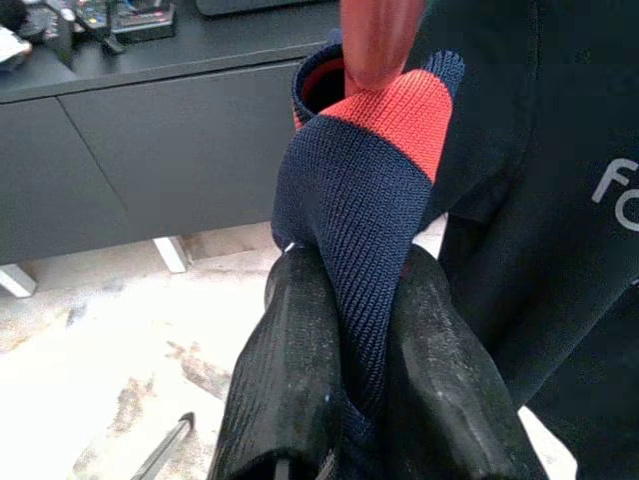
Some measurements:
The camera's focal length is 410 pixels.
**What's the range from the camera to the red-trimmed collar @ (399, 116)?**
Along the camera's viewing axis, the red-trimmed collar @ (399, 116) is 7cm out.

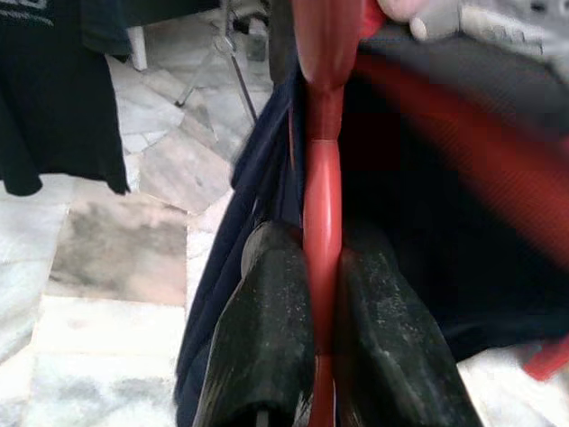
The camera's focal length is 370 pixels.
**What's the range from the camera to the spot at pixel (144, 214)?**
Along the camera's viewing axis, the spot at pixel (144, 214) is 100cm out.

